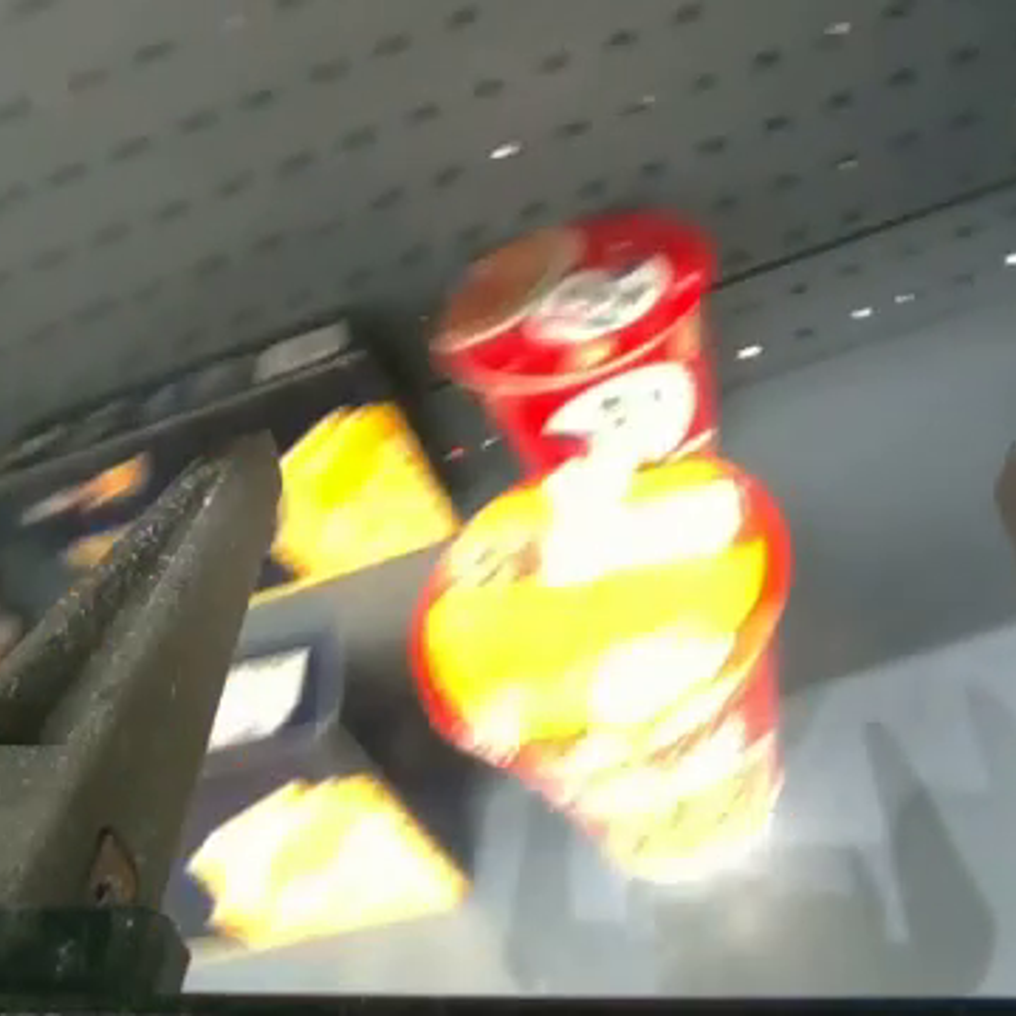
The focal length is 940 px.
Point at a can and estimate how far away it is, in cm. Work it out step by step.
Position in the image: (568, 340)
Opposite edges: (440, 358), (700, 329)
Size in pixels = √((700 − 440)² + (358 − 329)²) = 262 px
Physical size ≈ 8.8 cm
Depth = focal length × physical size / size in pixels = 940 × 8.8 / 262 = 31.6 cm
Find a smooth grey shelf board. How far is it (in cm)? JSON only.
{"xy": [944, 884], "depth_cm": 25.8}
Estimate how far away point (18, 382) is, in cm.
36.1
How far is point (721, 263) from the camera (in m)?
0.38
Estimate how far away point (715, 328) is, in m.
0.40
